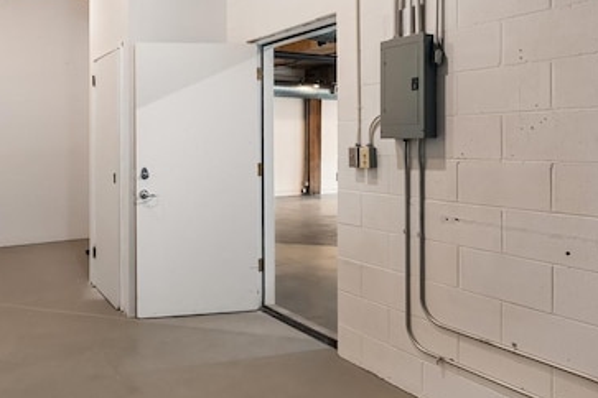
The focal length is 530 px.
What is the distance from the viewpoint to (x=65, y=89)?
586 cm

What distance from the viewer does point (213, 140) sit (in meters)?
3.60

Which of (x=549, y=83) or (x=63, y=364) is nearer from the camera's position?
(x=549, y=83)

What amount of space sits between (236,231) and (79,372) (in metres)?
1.41

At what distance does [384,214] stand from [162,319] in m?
1.73

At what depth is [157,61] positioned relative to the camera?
11.1 feet

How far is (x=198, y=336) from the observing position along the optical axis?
330cm

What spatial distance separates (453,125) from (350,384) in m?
1.37

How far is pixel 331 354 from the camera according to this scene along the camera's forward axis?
314 centimetres

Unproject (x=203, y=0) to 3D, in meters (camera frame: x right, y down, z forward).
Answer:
(-0.71, -1.47, 3.70)

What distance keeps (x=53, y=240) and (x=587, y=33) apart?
5.63 meters

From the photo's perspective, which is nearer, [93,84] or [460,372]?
[460,372]

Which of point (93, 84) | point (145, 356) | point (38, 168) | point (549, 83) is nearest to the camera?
point (549, 83)

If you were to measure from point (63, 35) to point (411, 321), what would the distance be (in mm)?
5197

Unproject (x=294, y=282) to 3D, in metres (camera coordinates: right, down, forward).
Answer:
(-0.07, 0.71, 4.67)

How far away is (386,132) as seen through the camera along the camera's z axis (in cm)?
256

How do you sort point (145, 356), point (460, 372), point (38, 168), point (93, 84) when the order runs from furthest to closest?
point (38, 168), point (93, 84), point (145, 356), point (460, 372)

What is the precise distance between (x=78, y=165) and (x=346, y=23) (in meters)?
4.34

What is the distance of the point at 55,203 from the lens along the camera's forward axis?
19.3 feet

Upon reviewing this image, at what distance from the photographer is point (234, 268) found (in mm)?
3743

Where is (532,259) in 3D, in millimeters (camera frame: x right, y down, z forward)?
(877, 219, 2202)

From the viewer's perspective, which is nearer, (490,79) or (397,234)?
(490,79)

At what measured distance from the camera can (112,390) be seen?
2547mm
